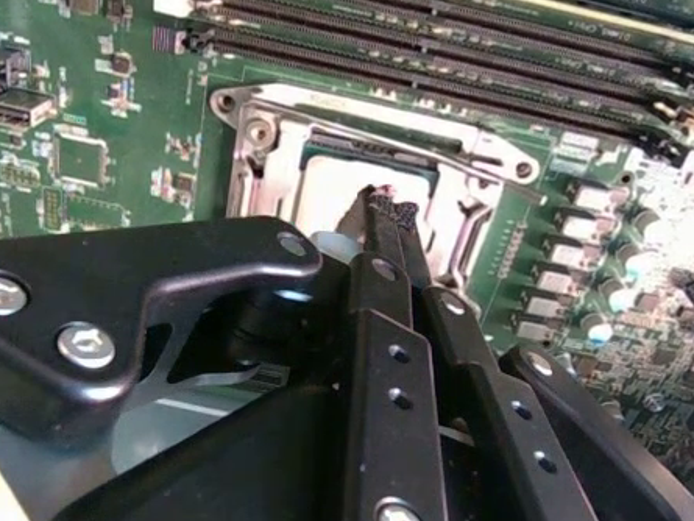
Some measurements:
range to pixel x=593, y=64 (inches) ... 7.0
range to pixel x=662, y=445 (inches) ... 9.8
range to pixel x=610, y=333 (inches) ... 8.4
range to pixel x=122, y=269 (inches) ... 3.4
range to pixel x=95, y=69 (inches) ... 7.3
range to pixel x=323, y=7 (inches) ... 6.7
